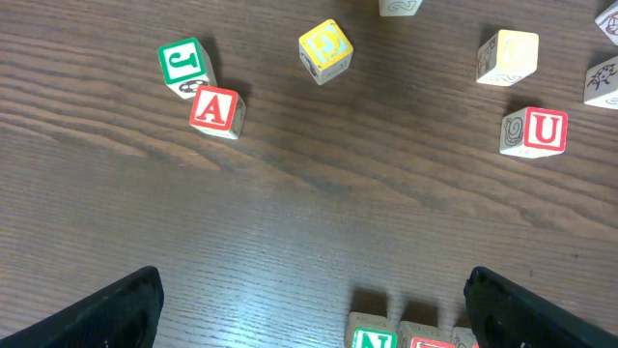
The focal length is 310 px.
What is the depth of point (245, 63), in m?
0.257
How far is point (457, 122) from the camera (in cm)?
25.3
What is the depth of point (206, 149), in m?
0.252
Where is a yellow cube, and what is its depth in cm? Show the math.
Location: (507, 62)
Edges: (505, 85), (509, 30)
Span in pixels = √((509 - 505)² + (85 - 30)²) = 55 px
Physical span ≈ 4.0 cm
Depth = focal length × physical span / span in pixels = 310 × 4.0 / 55 = 22.5 cm
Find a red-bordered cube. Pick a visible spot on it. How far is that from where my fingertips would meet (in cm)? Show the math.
Where the fingertips would meet: pixel (308, 285), depth ≈ 9.5 cm
Red-bordered cube: pixel (219, 107), depth ≈ 22.3 cm
Ahead = object depth - fingertip depth = 22.3 - 9.5 = 12.8 cm
Right of the fingertips ≈ -6.4 cm
Down from the fingertips ≈ -8.1 cm
Distance = √(ahead² + right² + down²) = √(12.8² + (-6.4)² + (-8.1)²) = 16.4 cm
